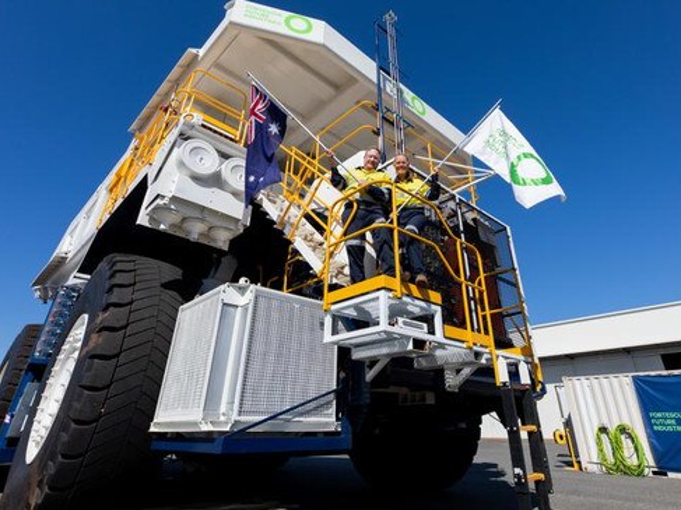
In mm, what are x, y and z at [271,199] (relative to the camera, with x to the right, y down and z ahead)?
(-749, -622, 4608)

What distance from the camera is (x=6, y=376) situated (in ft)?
24.0

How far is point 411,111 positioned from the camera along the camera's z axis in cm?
639

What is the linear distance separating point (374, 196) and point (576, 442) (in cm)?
1122

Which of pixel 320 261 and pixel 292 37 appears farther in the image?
pixel 292 37

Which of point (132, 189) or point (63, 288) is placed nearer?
point (132, 189)

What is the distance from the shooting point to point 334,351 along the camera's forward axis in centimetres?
339

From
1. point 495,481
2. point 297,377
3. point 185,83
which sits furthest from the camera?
point 495,481

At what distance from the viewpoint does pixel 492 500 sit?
560 cm

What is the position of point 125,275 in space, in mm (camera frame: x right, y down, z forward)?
(-2032, 199, 4033)

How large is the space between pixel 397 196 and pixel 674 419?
1037 cm

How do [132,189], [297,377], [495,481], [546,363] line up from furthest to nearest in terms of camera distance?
1. [546,363]
2. [495,481]
3. [132,189]
4. [297,377]

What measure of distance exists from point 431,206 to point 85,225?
7074 mm

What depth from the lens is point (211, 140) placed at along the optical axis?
459 centimetres

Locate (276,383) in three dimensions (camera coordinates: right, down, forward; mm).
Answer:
(-459, 934, 3008)

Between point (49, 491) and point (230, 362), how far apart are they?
1.59 meters

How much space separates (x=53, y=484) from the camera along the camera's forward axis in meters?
3.04

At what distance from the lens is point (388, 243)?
332 centimetres

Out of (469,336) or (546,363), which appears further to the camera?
(546,363)

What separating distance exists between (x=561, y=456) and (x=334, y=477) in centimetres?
943

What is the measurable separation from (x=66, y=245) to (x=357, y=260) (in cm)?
804

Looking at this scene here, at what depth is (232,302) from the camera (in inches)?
121

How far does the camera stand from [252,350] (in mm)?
2980
